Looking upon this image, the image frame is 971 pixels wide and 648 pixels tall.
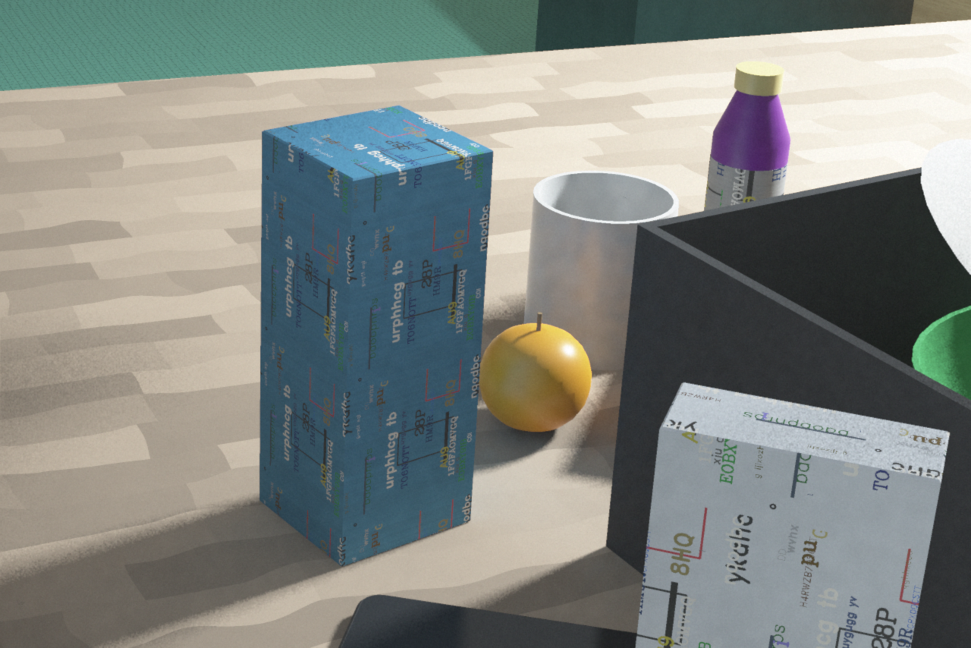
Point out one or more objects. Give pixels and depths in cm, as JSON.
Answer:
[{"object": "box", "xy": [371, 327], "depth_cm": 83.2}]

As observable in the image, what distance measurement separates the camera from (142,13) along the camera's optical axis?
13.653ft

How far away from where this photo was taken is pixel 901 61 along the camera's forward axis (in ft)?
5.607

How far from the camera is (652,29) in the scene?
3.350m

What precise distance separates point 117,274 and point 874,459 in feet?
2.183

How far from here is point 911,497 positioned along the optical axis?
0.613 meters

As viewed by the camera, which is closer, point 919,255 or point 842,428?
point 842,428

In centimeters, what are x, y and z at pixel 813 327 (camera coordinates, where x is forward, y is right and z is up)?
(75.1, 13.3, -0.1)

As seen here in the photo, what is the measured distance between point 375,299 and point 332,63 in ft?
10.277

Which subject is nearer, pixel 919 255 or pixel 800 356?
pixel 800 356

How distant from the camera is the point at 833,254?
2.984ft

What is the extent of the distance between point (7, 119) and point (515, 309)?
49.2 centimetres

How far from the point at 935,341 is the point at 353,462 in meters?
0.301

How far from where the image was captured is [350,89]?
5.055 feet

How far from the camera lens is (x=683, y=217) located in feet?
2.782

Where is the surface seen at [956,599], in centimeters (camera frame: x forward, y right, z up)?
(71.1, 18.1, -10.6)

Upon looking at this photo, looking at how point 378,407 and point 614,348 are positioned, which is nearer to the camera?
point 378,407

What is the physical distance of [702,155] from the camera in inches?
56.68
